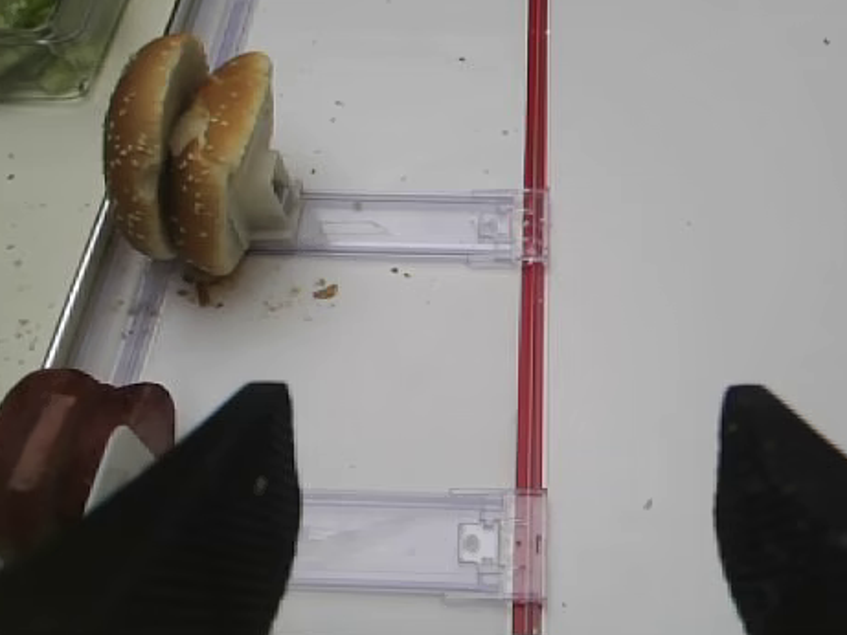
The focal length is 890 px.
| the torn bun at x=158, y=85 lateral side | left |
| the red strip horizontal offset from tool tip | right: 1.0 centimeters |
